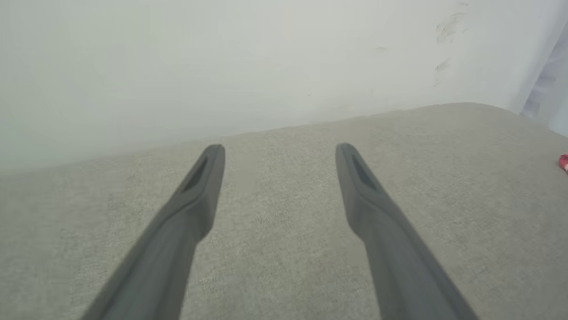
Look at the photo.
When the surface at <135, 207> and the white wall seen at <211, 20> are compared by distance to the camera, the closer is the surface at <135, 207>.
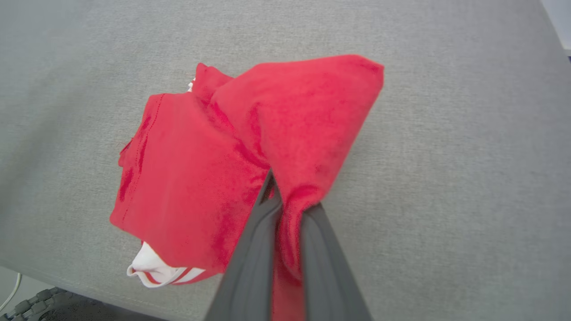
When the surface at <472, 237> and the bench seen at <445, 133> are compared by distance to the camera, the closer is the surface at <472, 237>.
